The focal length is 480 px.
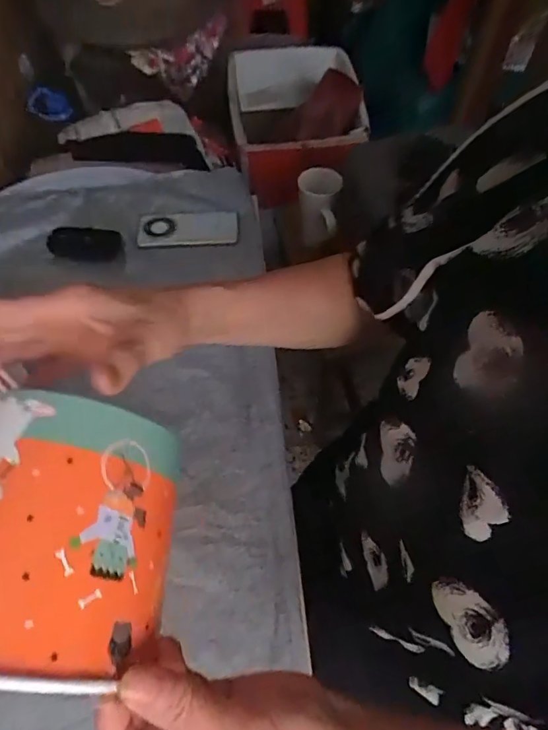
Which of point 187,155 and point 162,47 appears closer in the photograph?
point 187,155

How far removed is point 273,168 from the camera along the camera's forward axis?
1351mm

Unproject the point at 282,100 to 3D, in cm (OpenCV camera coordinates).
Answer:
(3.1, -98.7, 178.2)

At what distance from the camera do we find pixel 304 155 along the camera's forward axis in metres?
1.360

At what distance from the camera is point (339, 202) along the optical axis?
36.29 inches

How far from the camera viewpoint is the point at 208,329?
1.262 ft

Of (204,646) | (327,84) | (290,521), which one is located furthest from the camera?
(327,84)

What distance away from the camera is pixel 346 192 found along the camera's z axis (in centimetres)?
91.0

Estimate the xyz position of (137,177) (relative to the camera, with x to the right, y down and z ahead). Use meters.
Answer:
(-0.262, -0.357, 0.912)

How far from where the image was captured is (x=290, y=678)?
0.286 metres

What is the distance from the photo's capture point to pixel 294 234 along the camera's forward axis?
1452 millimetres

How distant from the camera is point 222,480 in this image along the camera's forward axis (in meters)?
0.548

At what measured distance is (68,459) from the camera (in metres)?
0.254

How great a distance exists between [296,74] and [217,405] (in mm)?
1561

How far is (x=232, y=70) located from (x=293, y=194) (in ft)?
1.876

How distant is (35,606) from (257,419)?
0.383 m

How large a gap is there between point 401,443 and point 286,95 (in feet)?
5.802

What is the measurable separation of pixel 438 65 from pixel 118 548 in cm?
209.1

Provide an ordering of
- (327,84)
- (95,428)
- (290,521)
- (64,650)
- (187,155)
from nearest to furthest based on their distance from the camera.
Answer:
(64,650) → (95,428) → (290,521) → (187,155) → (327,84)

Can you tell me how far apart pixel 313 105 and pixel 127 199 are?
3.660 ft

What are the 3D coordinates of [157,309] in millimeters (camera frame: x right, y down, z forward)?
(-81, -38, 331)

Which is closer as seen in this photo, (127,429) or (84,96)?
(127,429)
